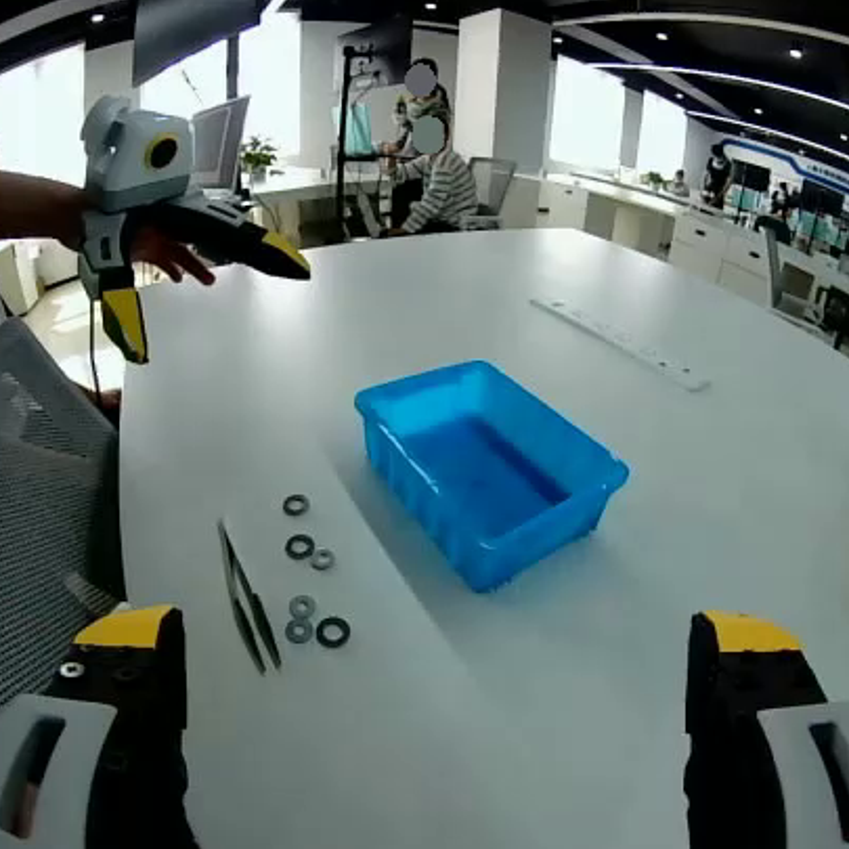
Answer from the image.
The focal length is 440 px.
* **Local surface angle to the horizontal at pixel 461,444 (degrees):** 3
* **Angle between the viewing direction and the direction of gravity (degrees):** 53
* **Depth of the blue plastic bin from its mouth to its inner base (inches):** 2
